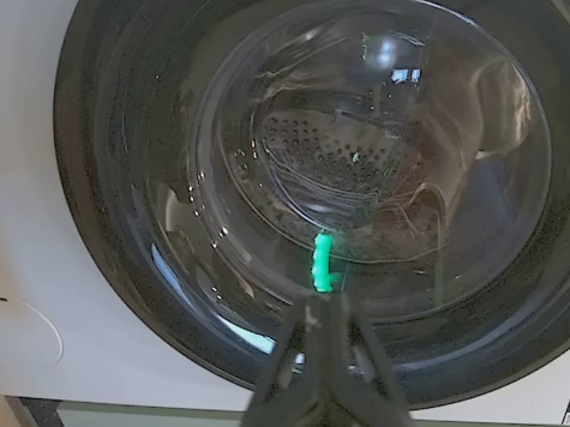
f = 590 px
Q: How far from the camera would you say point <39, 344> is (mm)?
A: about 658 millimetres
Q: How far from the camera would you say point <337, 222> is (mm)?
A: about 523 millimetres
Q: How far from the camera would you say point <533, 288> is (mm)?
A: about 473 millimetres
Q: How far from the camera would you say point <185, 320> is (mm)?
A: about 544 millimetres
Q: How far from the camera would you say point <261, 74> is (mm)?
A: about 462 millimetres
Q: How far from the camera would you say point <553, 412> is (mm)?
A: about 581 millimetres
